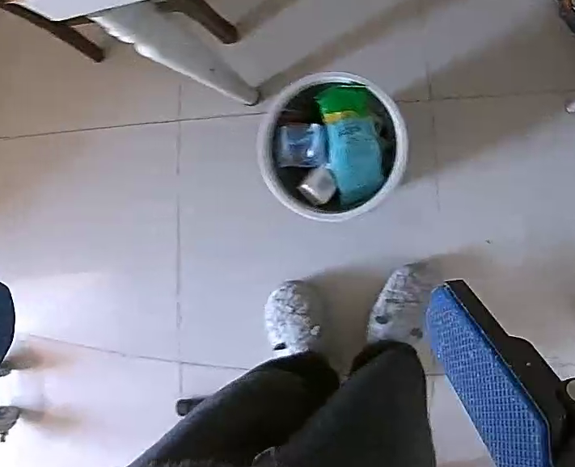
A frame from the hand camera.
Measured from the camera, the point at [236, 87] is 94.9cm away.
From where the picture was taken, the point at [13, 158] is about 128.1cm away.
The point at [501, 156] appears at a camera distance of 97.0cm.
